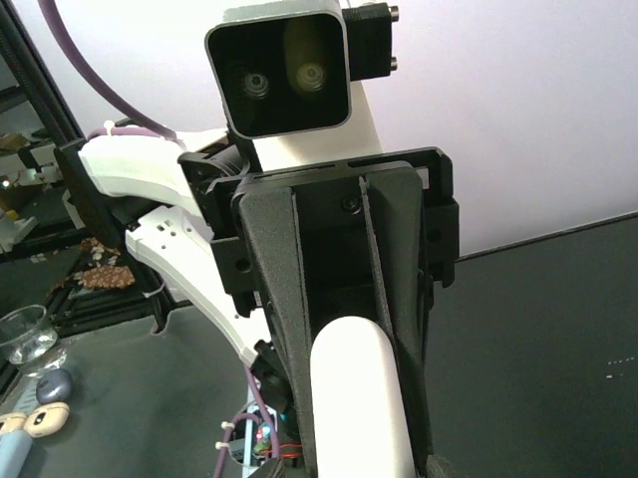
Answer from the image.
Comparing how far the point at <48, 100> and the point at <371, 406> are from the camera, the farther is the point at <48, 100>.
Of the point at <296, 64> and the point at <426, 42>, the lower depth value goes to the point at <296, 64>.
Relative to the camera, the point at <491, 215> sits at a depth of 77 cm.
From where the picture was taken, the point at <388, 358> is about 11 cm away.
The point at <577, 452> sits 42 cm from the camera.
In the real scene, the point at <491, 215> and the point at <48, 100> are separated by 71 cm, point to point.
